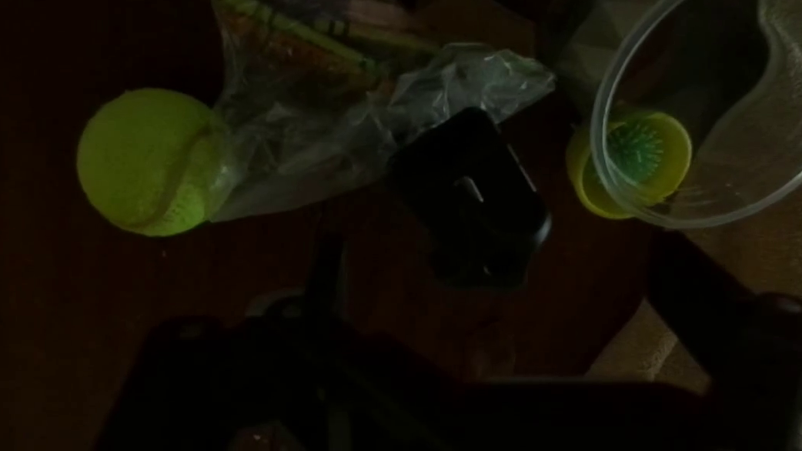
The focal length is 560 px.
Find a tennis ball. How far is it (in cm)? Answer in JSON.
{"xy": [152, 162], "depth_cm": 22.2}
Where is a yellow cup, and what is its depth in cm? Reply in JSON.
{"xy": [583, 189], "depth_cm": 28.3}
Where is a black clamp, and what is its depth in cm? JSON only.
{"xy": [472, 197], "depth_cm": 20.4}
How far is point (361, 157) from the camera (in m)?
0.228
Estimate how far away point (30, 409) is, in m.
0.357
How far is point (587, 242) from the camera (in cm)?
34.6
